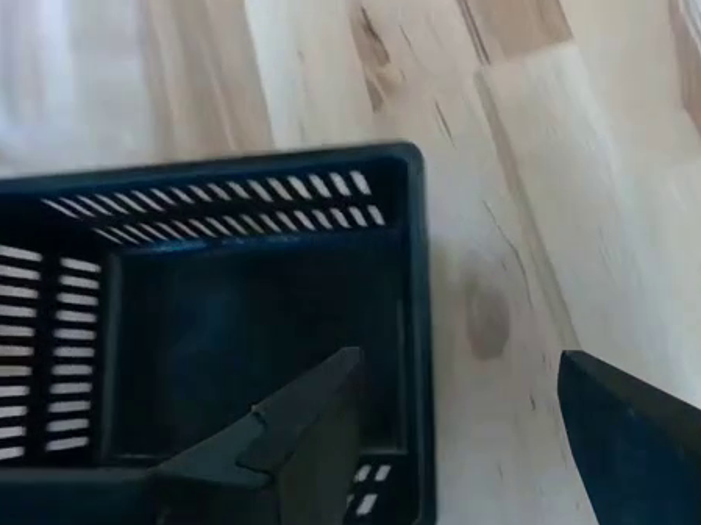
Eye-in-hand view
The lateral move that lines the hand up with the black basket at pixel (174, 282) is 11.7 cm to the left.
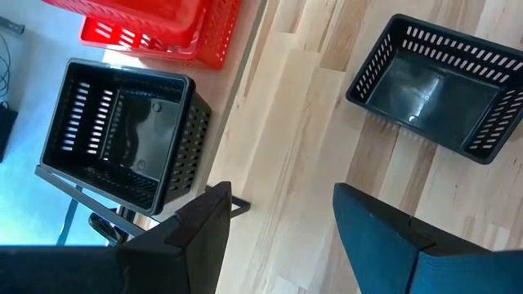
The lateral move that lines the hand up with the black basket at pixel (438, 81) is 20.4 cm to the right.
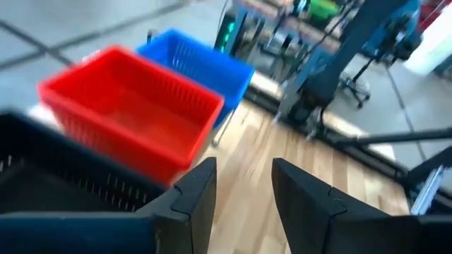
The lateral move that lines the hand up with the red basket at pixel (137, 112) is 12.9 cm to the left.
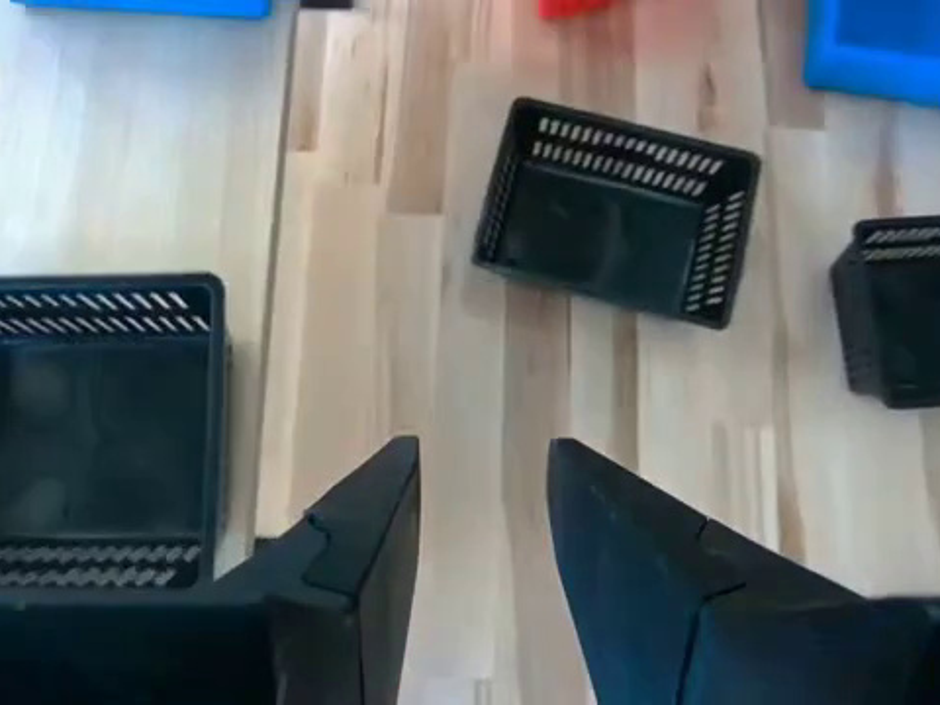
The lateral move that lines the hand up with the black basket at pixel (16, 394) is 19.0 cm to the left.
